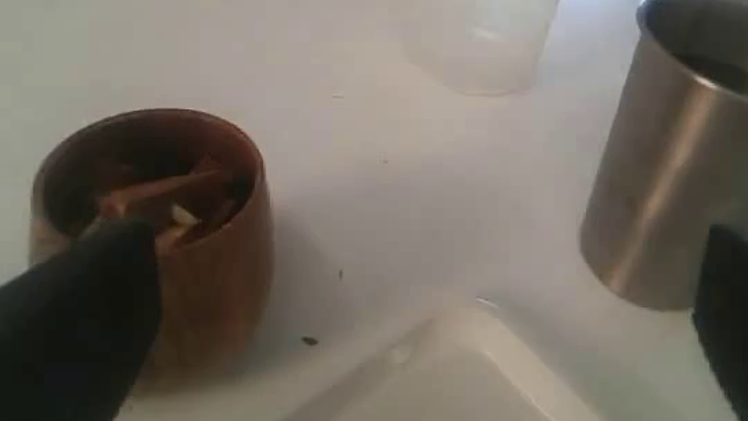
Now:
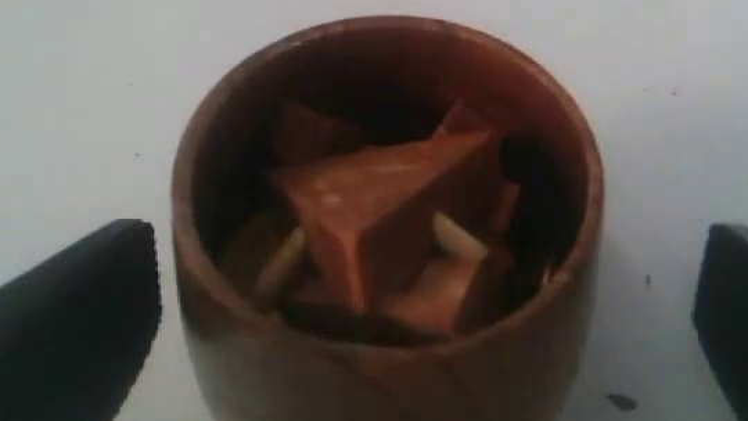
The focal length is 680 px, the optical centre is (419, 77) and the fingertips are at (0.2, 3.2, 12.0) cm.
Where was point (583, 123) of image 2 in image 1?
[260, 158]
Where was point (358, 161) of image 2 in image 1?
[138, 183]
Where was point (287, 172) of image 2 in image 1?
[97, 191]
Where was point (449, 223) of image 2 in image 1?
[180, 208]
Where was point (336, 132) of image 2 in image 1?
[130, 173]
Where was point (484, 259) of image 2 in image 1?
[195, 224]
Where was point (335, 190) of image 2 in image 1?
[120, 190]
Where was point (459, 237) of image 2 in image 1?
[184, 215]
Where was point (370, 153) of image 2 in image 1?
[147, 181]
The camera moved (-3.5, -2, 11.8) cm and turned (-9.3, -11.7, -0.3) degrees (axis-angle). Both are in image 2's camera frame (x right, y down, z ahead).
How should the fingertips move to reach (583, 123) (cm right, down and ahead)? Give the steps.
In image 1: (260, 158)
Lens distortion: small
Corrected for the turn = (260, 158) rotated by (9.3, 11.7, 0.3) degrees = (402, 46)
Disparity in x = 402 - 583 = -181 px
Pixels from centre = 402 - 419 = -17 px
Depth = (focal length × move right - pixels from centre × move ahead) / disparity = (680 × (-3.5) - (-17) × 11.8) / (-181) = (-2380 - (-200.6)) / (-181) = -2179.4 / (-181) = 12.0 cm
Right of the camera = (x - centre x) × depth / focal length = (583 - 419) × 12.0 / 680 = 2.9 cm
Down from the camera = (y - centre y) × depth / focal length = (123 - 77) × 12.0 / 680 = 0.8 cm
Offset = (right, down, depth) - fingertips = (2.9, 0.8, 12.0) - (0.2, 3.2, 12.0) = (2.7, -2.4, 0.0) cm
Between the fingers? no
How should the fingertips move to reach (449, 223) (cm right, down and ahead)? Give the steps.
In image 1: (180, 208)
Lens distortion: small
Corrected for the turn = (180, 208) rotated by (9.3, 11.7, 0.3) degrees = (330, 91)
Disparity in y = 91 - 223 = -132 px
Pixels from centre = 91 - 77 = 14 px
Depth = (focal length × move down - pixels from centre × move ahead) / disparity = (680 × (-2) - 14 × 11.8) / (-132) = (-1360 - 165.2) / (-132) = -1525.2 / (-132) = 11.6 cm
Right of the camera = (x - centre x) × depth / focal length = (449 - 419) × 11.6 / 680 = 0.5 cm
Down from the camera = (y - centre y) × depth / focal length = (223 - 77) × 11.6 / 680 = 2.5 cm
Offset = (right, down, depth) - fingertips = (0.5, 2.5, 11.6) - (0.2, 3.2, 12.0) = (0.3, -0.7, -0.4) cm
Between the fingers? yes
